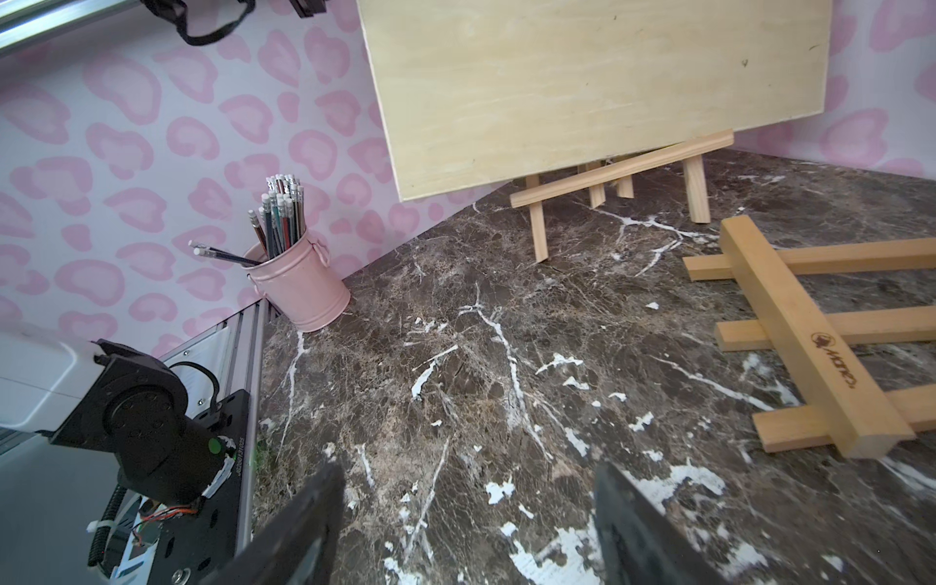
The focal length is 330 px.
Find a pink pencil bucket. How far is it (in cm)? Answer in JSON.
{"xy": [297, 281], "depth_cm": 42.7}
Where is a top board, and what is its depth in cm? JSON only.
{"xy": [518, 88], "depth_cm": 32.7}
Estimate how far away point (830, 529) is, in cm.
17.8
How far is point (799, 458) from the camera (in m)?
0.20
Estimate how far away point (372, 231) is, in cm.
62.5
